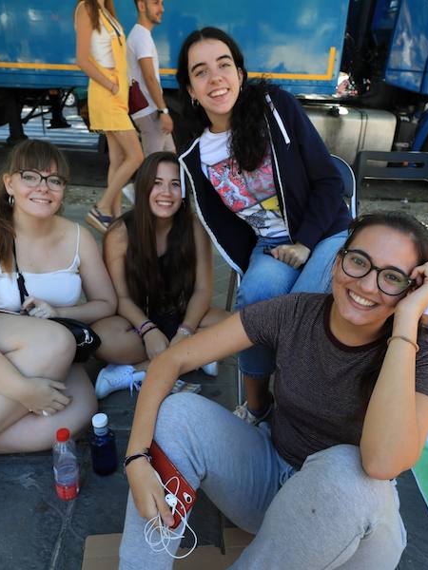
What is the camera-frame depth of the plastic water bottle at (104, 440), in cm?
191.7
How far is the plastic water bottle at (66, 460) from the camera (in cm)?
179.6
